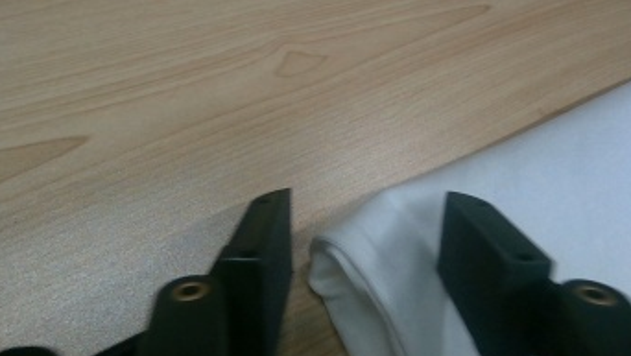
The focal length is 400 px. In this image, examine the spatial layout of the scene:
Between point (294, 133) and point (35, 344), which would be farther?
point (294, 133)

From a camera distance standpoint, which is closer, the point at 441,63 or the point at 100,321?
the point at 100,321

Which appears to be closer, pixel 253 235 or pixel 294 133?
pixel 253 235

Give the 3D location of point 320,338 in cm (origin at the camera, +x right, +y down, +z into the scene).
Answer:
(0.1, 4.1, 10.1)

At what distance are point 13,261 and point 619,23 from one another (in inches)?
10.53

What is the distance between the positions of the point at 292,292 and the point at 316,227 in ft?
0.07

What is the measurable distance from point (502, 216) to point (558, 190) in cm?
4.3

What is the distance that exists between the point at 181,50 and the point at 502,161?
0.11m

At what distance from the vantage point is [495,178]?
106mm

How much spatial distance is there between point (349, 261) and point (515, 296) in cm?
3.2

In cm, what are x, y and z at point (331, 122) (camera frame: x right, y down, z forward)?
(0.5, -1.9, 13.6)

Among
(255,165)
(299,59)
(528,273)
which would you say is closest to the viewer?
(528,273)

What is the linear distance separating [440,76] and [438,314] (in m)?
0.10

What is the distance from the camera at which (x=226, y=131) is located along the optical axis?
0.13m

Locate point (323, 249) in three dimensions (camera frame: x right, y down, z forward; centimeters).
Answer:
(0.2, 1.6, 8.7)

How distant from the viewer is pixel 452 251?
0.276ft

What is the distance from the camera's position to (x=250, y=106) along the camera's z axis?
0.13m

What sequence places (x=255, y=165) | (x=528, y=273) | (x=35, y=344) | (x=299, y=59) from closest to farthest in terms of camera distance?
(x=528, y=273)
(x=35, y=344)
(x=255, y=165)
(x=299, y=59)

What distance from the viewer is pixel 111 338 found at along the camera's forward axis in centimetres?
9.4

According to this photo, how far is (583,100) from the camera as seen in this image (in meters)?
0.17

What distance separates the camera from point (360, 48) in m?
0.16

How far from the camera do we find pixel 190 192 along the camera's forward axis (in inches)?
4.54

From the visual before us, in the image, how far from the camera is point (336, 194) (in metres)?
0.12
